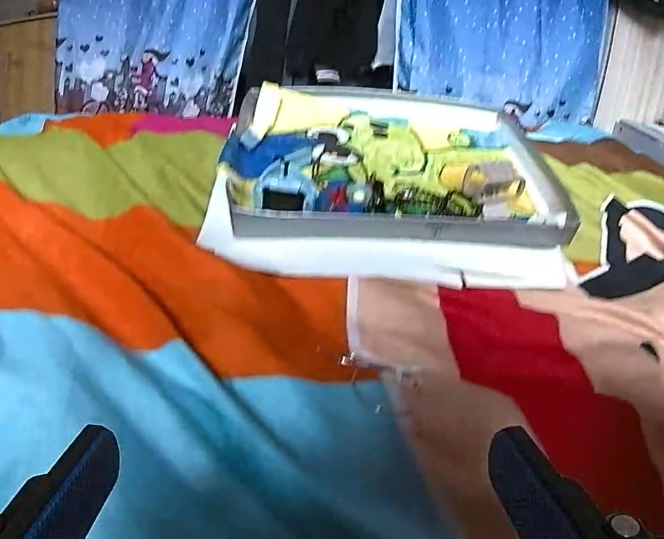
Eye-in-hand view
Prompt: Can the camera see the grey tray right now?
Response: Yes

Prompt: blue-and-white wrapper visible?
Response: No

Prompt: Who's closer to the camera, the jumble at x=391, y=186 or the spot at pixel x=150, y=55?
Response: jumble at x=391, y=186

